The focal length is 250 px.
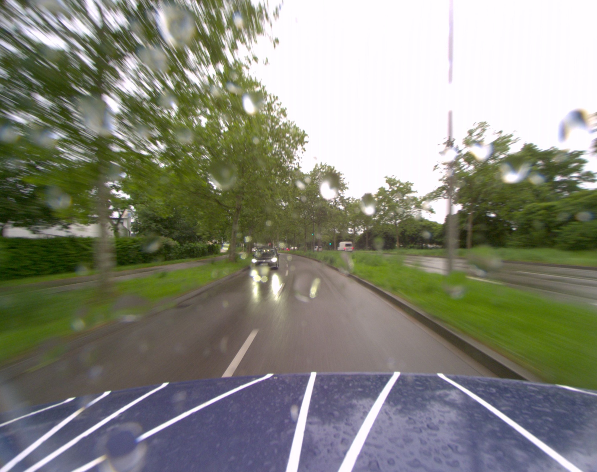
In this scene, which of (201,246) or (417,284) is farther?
(201,246)

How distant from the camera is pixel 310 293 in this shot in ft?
27.8

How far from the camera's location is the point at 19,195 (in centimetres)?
1666

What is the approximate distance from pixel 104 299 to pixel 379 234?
183 ft

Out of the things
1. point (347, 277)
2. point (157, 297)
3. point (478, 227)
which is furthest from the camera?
point (478, 227)

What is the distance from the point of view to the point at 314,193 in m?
36.2

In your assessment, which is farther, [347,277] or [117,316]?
[347,277]

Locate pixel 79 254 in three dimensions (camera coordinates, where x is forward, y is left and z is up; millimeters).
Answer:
(17672, 14730, -1282)

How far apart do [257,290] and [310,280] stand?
2.75 meters

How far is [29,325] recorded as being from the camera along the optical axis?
208 inches

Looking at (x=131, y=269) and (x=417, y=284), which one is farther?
(x=131, y=269)

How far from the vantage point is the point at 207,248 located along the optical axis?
51.3m

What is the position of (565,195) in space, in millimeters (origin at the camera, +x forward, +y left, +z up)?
(27128, -31239, 4795)

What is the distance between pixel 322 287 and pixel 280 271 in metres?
7.62

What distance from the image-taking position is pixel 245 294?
905cm

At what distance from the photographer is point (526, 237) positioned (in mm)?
25834

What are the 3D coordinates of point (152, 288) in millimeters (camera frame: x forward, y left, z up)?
(9803, 5582, -2047)

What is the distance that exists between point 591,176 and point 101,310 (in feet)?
140

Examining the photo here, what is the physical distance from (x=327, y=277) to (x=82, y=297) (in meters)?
9.12

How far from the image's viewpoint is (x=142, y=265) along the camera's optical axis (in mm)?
21533

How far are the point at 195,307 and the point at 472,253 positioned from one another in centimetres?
2205

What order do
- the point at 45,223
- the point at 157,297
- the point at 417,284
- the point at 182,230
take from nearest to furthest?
the point at 417,284
the point at 157,297
the point at 45,223
the point at 182,230

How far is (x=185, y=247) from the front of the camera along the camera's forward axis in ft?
113
